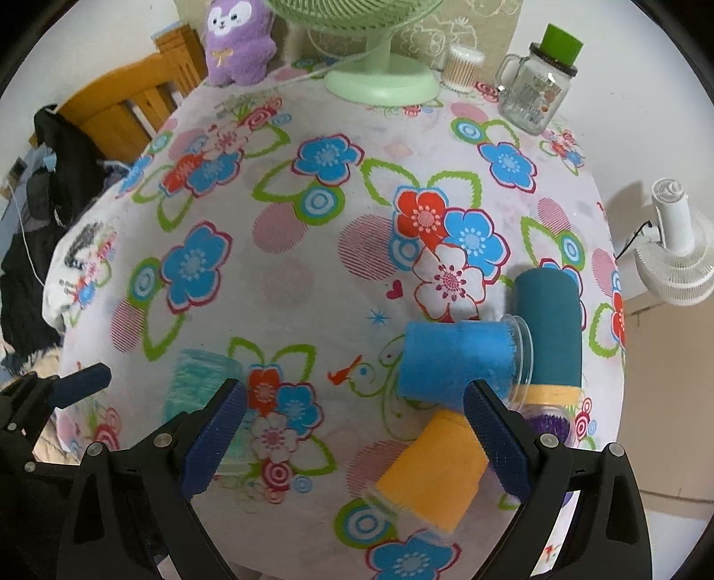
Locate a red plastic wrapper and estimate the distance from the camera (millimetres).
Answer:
I don't see the red plastic wrapper anywhere in the frame.
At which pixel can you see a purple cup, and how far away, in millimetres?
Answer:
(551, 423), 165 millimetres
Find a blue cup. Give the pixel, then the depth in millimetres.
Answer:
(459, 362), 153 millimetres
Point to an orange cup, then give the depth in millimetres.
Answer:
(433, 473), 137 millimetres
